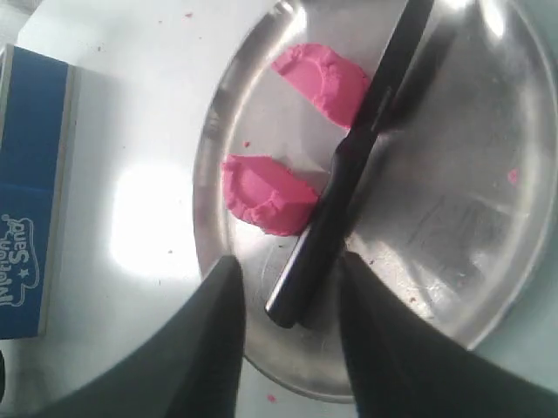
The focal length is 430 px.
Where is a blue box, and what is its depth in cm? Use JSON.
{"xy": [30, 192], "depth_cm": 57.5}
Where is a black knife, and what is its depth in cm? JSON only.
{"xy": [350, 165], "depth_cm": 24.1}
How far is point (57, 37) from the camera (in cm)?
80.4
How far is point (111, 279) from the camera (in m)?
0.453
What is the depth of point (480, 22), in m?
0.217
